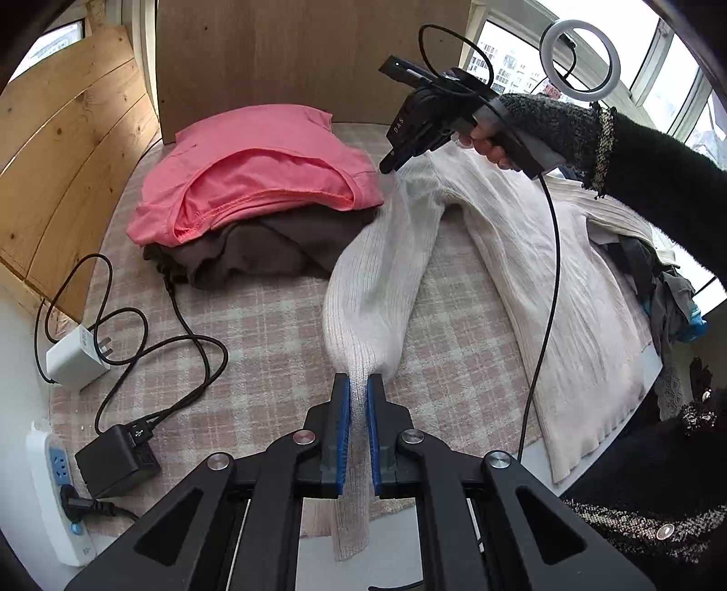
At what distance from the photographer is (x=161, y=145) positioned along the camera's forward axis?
0.337 metres

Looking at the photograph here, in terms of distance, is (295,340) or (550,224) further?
(550,224)

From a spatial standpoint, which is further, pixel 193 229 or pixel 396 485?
pixel 193 229

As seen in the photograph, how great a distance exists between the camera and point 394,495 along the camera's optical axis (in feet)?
0.214

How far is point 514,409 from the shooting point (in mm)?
215

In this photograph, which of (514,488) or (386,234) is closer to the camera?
(514,488)

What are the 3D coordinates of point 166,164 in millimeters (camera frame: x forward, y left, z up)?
(224, 218, 160)

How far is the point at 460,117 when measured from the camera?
20.7cm

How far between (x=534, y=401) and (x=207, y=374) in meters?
0.289

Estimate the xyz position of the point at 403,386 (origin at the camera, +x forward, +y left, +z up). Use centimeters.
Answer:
(21.4, -3.3, -6.2)

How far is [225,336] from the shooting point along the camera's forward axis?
211 millimetres

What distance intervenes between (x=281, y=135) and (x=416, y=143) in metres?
0.148

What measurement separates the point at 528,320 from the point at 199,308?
30.9 centimetres

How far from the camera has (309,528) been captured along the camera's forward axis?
14.8cm

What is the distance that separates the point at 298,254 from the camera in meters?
0.239

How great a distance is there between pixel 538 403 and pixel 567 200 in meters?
0.430

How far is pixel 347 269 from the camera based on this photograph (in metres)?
0.191
